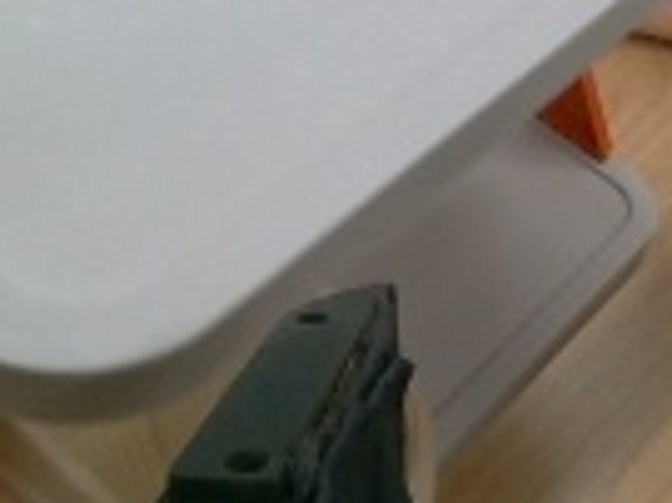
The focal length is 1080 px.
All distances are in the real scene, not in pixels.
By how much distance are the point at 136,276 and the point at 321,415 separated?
0.056m

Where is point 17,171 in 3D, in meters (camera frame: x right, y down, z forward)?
(-0.037, -0.009, 0.142)

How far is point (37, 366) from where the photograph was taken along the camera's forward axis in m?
0.125

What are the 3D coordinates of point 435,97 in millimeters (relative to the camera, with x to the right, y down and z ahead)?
(15, -22, 156)

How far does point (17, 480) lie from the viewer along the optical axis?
0.239m

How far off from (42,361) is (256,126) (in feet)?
0.145

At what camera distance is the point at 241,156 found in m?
0.148

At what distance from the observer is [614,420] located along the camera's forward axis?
32.3cm

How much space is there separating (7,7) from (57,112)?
0.066 feet

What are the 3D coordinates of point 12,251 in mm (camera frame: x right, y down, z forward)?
(-36, 0, 134)

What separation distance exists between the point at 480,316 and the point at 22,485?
0.145 metres

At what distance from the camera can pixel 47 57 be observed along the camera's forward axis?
0.155 meters

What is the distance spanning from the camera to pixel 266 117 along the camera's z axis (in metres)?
0.153

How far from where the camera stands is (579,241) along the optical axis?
35.1cm

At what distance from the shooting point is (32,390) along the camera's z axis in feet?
0.416

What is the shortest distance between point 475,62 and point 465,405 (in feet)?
0.549

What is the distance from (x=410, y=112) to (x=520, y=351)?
0.603 ft

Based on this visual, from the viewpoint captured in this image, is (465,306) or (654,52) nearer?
(465,306)

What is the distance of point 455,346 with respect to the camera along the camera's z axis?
32.4 cm
